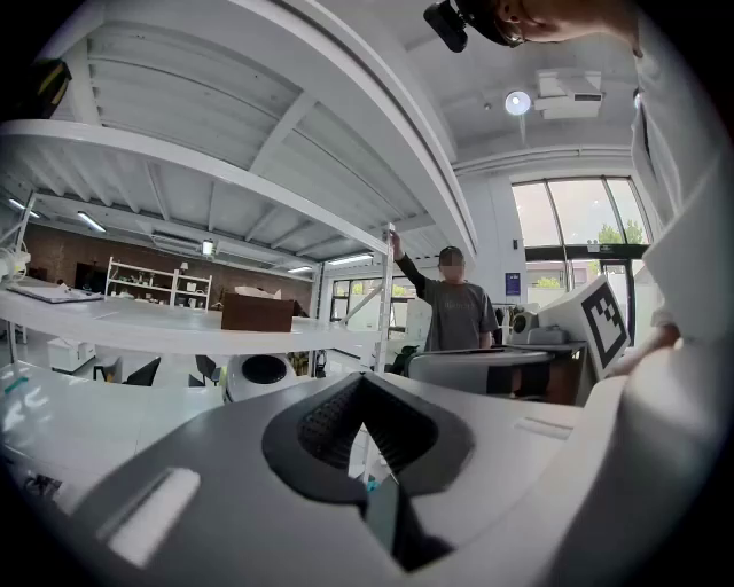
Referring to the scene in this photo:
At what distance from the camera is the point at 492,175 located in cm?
308.7

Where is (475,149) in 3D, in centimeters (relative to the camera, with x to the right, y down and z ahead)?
(217.8, -281.7, 251.3)

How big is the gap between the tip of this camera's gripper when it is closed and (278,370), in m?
0.682

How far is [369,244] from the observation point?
722mm

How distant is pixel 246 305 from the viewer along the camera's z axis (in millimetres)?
410

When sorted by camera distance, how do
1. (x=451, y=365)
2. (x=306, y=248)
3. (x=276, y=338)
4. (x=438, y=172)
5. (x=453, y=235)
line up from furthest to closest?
(x=453, y=235) > (x=438, y=172) > (x=306, y=248) > (x=276, y=338) > (x=451, y=365)

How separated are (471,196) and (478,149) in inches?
42.72

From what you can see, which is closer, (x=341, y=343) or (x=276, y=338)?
(x=276, y=338)

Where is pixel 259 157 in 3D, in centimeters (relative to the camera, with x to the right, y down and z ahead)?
(-92.7, -117.4, 115.1)

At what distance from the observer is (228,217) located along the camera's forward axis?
59.5cm

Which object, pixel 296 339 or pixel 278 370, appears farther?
pixel 278 370

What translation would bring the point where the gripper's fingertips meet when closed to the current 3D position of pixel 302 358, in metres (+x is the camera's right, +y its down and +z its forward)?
(-0.578, 0.553, 1.340)

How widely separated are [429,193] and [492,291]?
2.779 m

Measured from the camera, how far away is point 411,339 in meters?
3.685

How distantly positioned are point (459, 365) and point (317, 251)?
41.10 inches

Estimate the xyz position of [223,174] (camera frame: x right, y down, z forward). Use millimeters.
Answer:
(-346, -283, 301)

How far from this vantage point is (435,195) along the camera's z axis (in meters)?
1.472

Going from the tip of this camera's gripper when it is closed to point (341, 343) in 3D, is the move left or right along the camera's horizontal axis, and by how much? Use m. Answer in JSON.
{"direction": "left", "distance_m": 0.096}

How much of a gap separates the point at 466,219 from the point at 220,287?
5.633m

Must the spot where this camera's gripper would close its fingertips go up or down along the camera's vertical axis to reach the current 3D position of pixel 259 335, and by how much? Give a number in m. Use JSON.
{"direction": "down", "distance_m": 0.059}

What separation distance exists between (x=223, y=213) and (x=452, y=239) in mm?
2606

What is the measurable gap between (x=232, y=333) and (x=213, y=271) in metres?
4.950

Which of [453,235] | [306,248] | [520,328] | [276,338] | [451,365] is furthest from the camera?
[453,235]

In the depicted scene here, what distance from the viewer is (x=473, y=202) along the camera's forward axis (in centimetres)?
333.5

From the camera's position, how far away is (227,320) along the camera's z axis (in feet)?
1.225

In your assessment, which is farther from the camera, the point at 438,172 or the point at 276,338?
the point at 438,172

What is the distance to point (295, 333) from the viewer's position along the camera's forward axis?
1.572 feet
